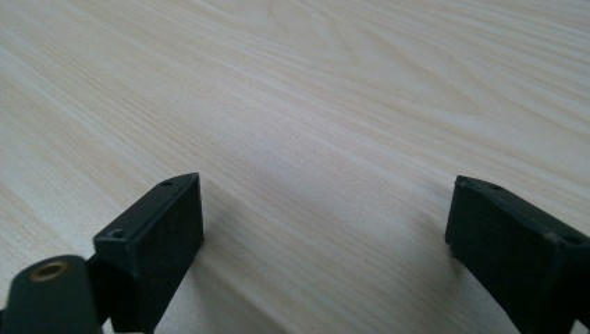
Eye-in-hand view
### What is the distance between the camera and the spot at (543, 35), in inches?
approximately 5.9 inches

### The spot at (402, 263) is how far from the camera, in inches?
approximately 3.8 inches

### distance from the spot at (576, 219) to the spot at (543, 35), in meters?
approximately 0.100 meters

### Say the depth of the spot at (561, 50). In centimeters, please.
approximately 14.5 centimeters

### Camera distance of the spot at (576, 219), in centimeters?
approximately 10.4 centimeters

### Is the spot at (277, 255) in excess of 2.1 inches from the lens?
yep

